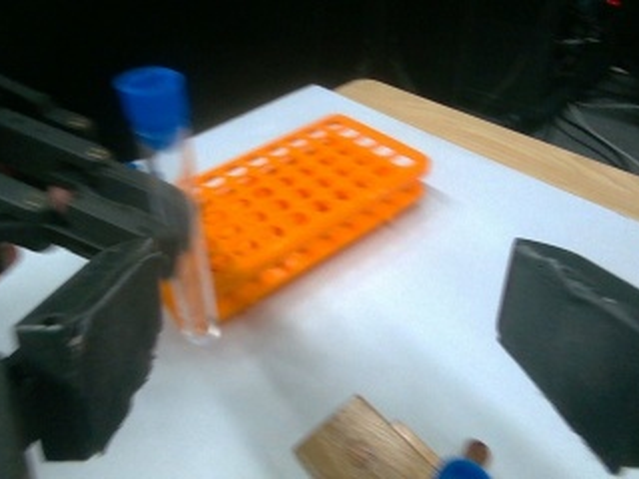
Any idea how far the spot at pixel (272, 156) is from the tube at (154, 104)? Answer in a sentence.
The vector from the spot at pixel (272, 156) to the tube at (154, 104) has a length of 10.8 inches.
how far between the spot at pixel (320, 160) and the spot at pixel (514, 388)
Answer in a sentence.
The vector from the spot at pixel (320, 160) to the spot at pixel (514, 388) has a length of 8.9 inches.
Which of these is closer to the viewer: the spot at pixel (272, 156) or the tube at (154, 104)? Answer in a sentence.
Checking the spot at pixel (272, 156) against the tube at (154, 104), the one with less depth is the tube at (154, 104).
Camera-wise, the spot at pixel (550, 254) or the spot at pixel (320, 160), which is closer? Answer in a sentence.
In this photo, of the spot at pixel (550, 254) and the spot at pixel (320, 160), the one closer to the camera is the spot at pixel (550, 254).
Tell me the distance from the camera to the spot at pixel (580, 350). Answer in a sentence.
The estimated depth of the spot at pixel (580, 350) from the camera is 2.9 inches.
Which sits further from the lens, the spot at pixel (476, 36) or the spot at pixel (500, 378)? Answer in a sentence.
Of the spot at pixel (500, 378) and the spot at pixel (476, 36), the one farther from the camera is the spot at pixel (476, 36).
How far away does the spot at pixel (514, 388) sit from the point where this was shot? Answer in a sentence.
In this image, the depth of the spot at pixel (514, 388) is roughly 10.6 inches.
